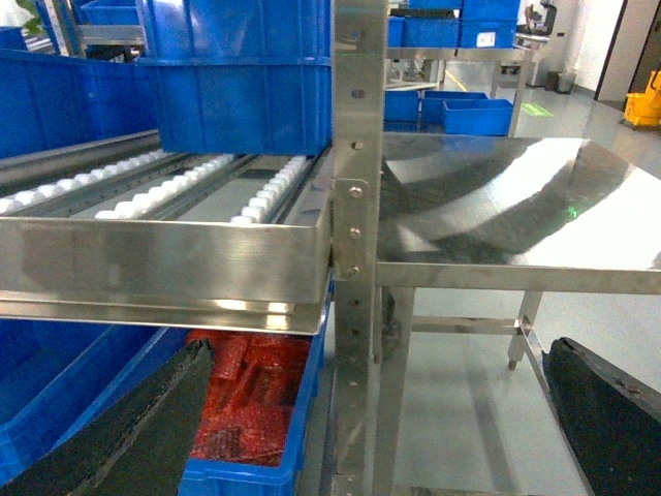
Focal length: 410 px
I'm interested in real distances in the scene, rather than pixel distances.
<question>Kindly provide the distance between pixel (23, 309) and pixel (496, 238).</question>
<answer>55.9 cm</answer>
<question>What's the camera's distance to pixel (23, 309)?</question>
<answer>37.4 cm</answer>
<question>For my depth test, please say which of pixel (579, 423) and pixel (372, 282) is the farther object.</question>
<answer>Pixel (372, 282)</answer>
